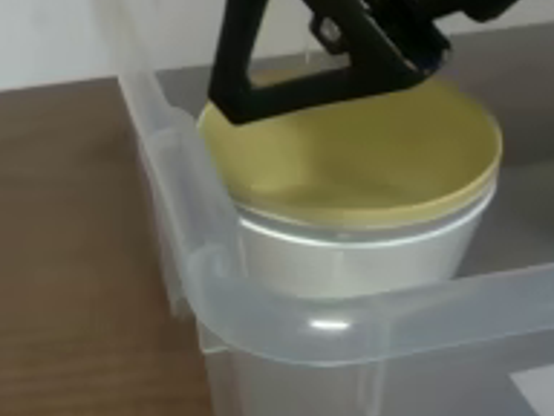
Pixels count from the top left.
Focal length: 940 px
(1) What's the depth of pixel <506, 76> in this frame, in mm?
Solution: Around 473mm.
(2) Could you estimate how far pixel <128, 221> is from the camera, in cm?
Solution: Looks like 46.2cm.
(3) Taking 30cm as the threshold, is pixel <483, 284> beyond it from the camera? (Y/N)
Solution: N
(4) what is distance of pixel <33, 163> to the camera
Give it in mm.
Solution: I'd say 515mm.
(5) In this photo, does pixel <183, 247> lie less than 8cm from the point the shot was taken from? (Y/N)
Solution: N
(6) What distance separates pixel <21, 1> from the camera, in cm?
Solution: I'd say 57.1cm.
